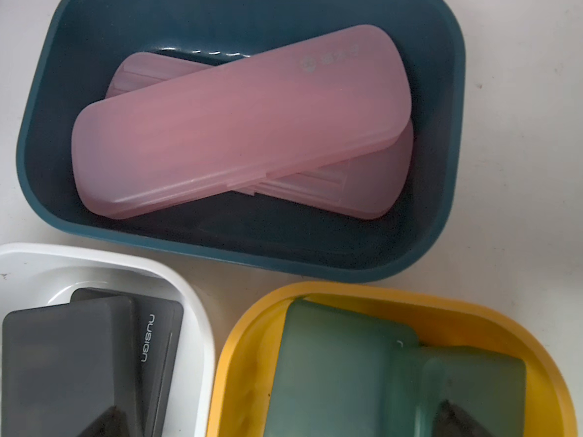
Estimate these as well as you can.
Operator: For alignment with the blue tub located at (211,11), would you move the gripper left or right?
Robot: left
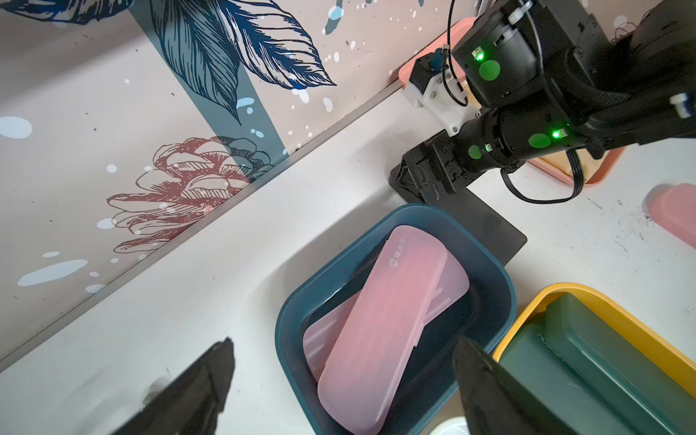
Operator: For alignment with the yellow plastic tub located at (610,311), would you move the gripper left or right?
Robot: right
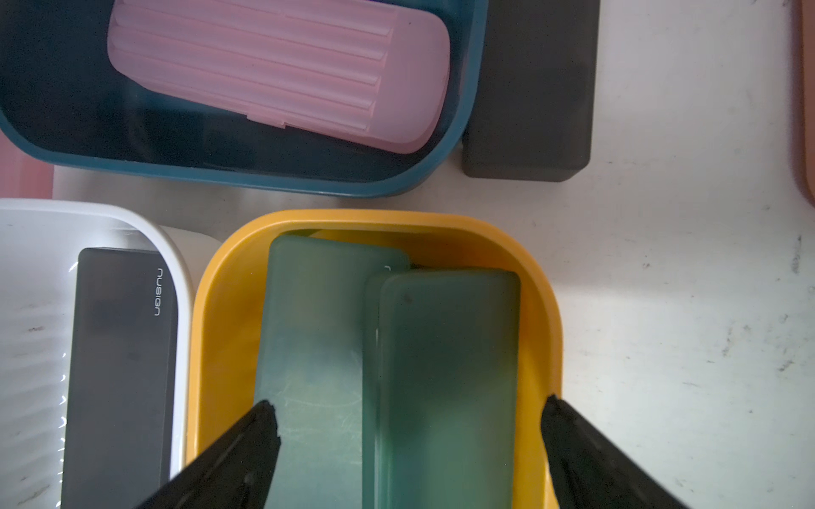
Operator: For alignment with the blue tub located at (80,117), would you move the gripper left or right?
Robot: left
